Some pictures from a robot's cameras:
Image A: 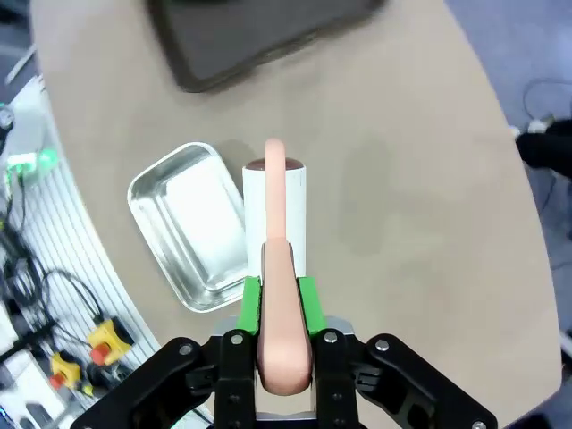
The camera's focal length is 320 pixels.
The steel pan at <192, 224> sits 41.4 centimetres from the camera.
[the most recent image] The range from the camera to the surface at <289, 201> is 20.0 centimetres.
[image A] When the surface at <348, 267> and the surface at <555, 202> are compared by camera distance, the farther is the surface at <555, 202>.
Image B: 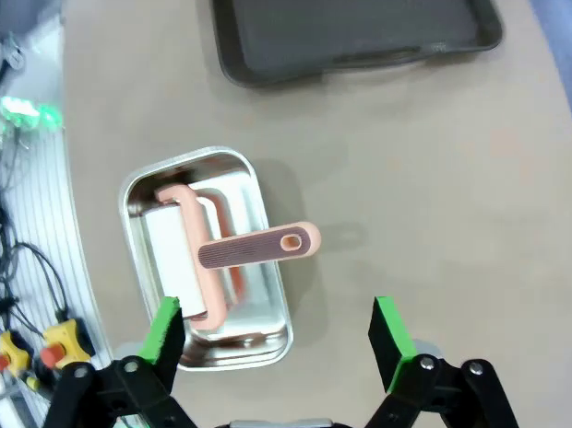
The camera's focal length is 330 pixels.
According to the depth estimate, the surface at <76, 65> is 34.5 centimetres from the camera.
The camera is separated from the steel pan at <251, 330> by 31.4 centimetres.
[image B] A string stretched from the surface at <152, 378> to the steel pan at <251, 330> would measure 24.2 centimetres.
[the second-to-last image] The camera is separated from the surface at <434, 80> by 35.1 centimetres.
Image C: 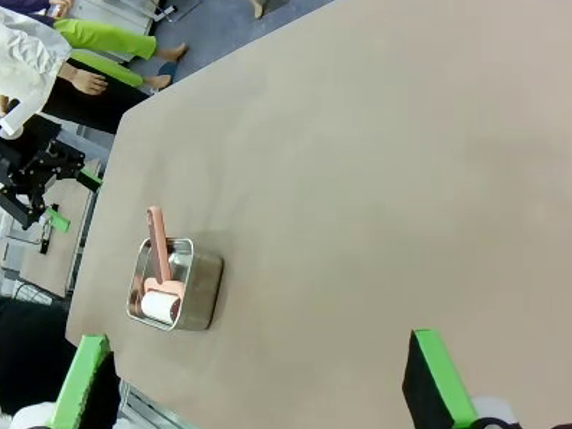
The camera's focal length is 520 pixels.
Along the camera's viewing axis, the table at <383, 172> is 52.0 centimetres out.
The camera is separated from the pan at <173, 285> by 70.7 centimetres.
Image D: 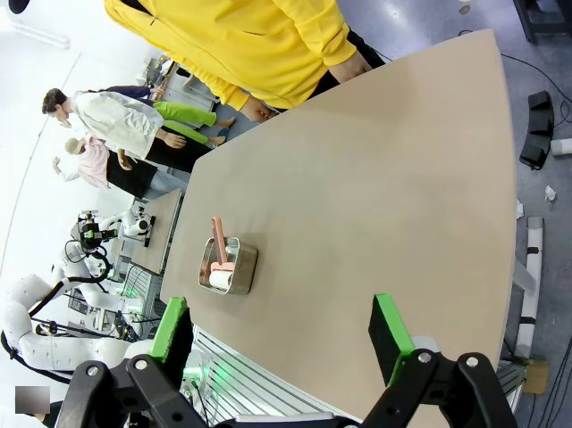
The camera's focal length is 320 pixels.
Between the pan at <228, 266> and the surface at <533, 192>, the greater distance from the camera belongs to the surface at <533, 192>.
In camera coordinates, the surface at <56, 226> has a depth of 356.3 centimetres.
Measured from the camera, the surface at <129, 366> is 8.8 centimetres away.
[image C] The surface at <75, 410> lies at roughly 10.4 centimetres from the camera.
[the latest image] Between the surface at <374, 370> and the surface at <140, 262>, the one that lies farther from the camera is the surface at <140, 262>.
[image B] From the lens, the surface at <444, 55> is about 28.3 centimetres away.
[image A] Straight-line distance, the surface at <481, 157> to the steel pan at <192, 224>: 38.9 centimetres.
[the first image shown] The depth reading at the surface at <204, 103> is 38.6 centimetres.
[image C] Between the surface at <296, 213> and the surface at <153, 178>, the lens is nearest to the surface at <296, 213>.
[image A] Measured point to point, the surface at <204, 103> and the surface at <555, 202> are 151.4 centimetres apart.
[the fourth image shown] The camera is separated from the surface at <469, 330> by 31.0 centimetres.
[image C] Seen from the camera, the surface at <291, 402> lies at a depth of 52.3 centimetres.
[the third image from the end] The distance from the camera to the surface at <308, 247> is 21.9 centimetres.
